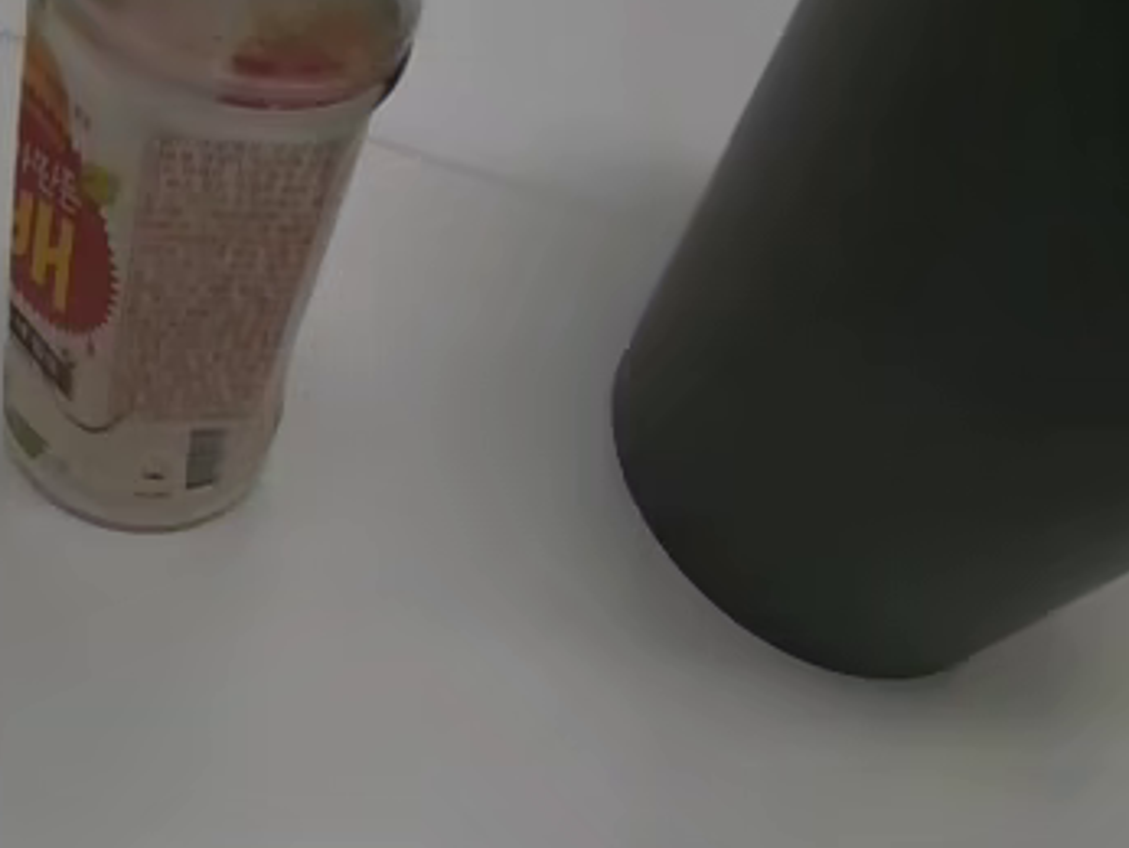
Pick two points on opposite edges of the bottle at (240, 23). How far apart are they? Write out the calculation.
True span ≈ 6.7 cm
Opposite edges: (26, 11), (417, 34)
Span in the image = √((417 − 26)² + (34 − 11)²) = 392 px
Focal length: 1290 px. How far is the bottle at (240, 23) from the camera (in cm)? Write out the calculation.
Depth = focal length × true span ÷ span in the image = 1290 × 6.7 ÷ 392 = 22.0 cm
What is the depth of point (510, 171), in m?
0.450
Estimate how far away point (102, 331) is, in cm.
26.6
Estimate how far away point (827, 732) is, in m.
0.383
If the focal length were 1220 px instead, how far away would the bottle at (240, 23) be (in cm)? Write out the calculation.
Depth = focal length × true span ÷ span in the image = 1220 × 6.7 ÷ 392 = 20.9 cm
